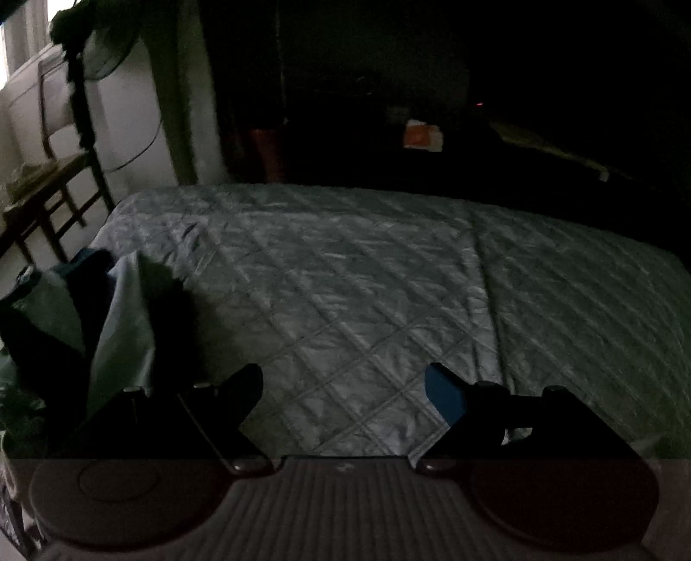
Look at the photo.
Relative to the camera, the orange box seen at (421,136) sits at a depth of 965 millimetres.
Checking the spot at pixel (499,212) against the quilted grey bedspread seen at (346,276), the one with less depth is the quilted grey bedspread seen at (346,276).
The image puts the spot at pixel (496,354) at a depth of 306 millimetres.
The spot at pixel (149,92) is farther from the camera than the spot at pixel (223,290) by 376 millimetres.
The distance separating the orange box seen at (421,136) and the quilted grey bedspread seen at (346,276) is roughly 811 millimetres.
